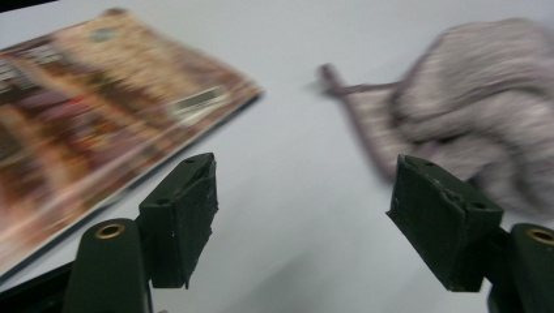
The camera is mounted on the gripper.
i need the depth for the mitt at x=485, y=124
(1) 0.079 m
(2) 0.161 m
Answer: (2) 0.161 m
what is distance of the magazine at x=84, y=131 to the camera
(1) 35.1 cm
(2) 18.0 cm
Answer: (2) 18.0 cm
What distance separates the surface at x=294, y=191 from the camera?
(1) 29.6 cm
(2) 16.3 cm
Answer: (2) 16.3 cm
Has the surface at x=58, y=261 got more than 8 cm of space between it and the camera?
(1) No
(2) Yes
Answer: (2) Yes
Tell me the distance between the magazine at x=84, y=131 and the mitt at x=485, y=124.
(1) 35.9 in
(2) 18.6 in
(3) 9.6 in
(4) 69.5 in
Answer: (3) 9.6 in
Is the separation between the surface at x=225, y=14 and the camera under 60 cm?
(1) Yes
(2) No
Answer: (1) Yes
